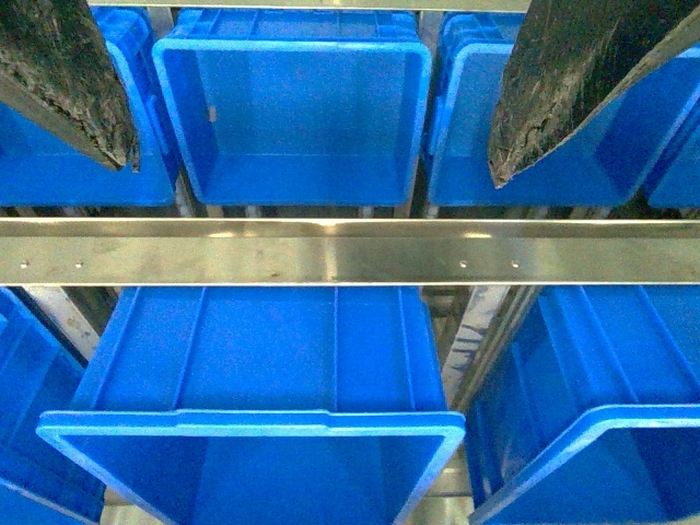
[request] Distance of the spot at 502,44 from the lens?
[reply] It's roughly 24.9 in from the lens.
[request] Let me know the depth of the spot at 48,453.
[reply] Around 22.3 in.
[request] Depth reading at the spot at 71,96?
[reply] Looks like 3.1 in.
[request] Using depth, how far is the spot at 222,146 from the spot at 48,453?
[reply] I'd say 23.3 in.
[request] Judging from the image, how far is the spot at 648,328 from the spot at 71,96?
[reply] Straight line: 20.1 in.
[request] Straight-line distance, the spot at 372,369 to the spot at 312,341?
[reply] 2.4 in
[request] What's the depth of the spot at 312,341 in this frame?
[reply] Roughly 16.2 in.
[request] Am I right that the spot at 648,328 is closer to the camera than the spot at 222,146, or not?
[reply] Yes
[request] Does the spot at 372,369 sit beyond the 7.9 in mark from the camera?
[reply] Yes
